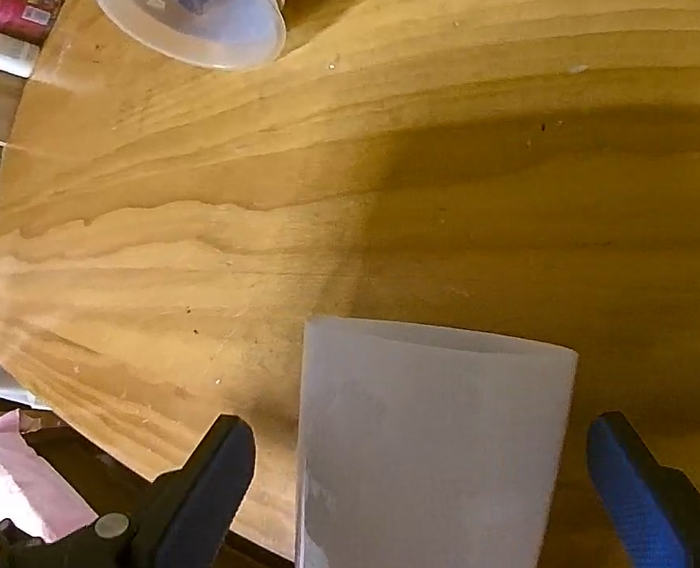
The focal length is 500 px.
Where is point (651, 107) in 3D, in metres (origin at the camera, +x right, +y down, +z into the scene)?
(0.083, -0.051, 0.116)

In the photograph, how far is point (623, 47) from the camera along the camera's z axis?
120 mm

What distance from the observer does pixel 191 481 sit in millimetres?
92

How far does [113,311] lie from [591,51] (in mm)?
268

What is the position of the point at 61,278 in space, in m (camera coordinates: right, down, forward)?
(-0.216, -0.004, 0.326)

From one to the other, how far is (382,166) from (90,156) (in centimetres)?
25.2

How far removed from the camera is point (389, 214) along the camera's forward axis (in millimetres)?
163

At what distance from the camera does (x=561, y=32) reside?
0.13 meters

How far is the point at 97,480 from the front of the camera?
4.214ft

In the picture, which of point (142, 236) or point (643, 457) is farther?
point (142, 236)

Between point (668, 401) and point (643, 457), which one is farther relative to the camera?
point (668, 401)

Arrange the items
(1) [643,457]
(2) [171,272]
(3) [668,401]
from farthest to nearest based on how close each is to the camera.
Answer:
(2) [171,272] > (3) [668,401] > (1) [643,457]

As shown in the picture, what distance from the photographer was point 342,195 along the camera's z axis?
0.18 meters

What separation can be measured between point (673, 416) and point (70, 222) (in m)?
0.37

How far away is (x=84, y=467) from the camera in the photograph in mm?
1338

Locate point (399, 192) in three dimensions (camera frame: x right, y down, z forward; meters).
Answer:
(0.016, -0.030, 0.162)

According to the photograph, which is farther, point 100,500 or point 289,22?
point 100,500

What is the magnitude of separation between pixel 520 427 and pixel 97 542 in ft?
0.28

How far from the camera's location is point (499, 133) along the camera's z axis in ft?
0.47

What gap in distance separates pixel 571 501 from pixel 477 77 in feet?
0.44

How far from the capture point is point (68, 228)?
0.33m

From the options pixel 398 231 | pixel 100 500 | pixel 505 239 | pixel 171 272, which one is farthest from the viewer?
pixel 100 500

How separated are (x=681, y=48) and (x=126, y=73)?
0.32m
